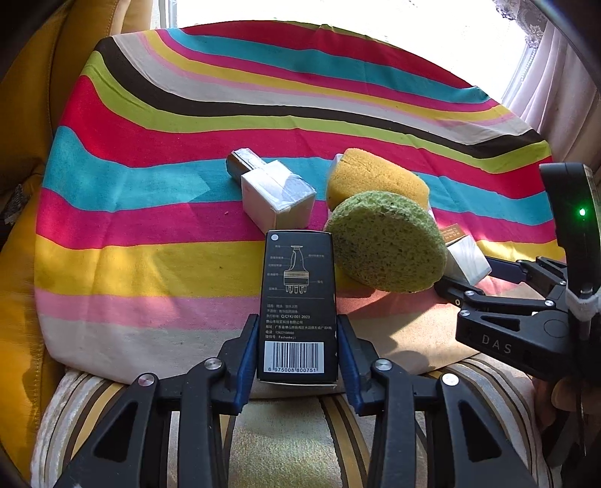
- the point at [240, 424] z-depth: 4.0 inches.
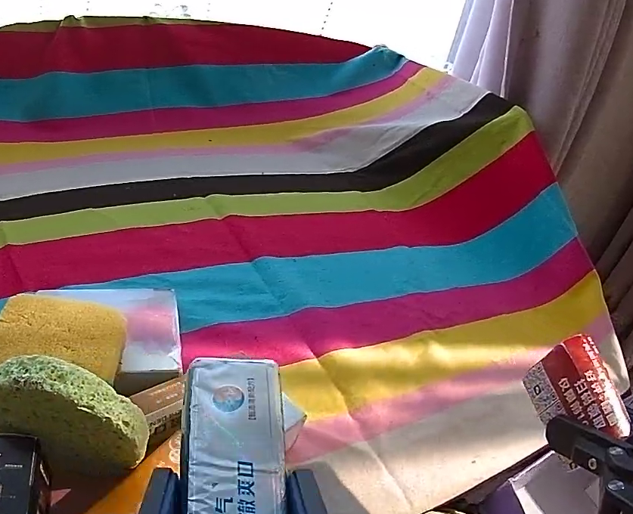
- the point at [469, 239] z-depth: 20.1 inches.
